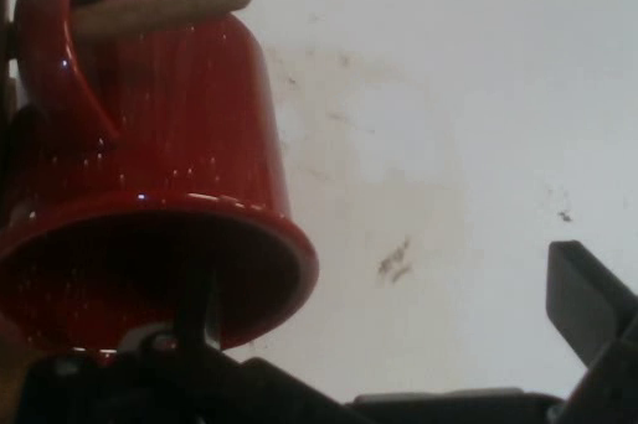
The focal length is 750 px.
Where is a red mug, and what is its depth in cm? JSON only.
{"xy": [144, 174], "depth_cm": 19.7}
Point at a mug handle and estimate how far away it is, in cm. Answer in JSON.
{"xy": [62, 94], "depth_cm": 18.9}
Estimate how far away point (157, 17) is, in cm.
18.8
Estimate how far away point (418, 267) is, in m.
0.353
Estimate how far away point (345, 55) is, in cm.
41.5
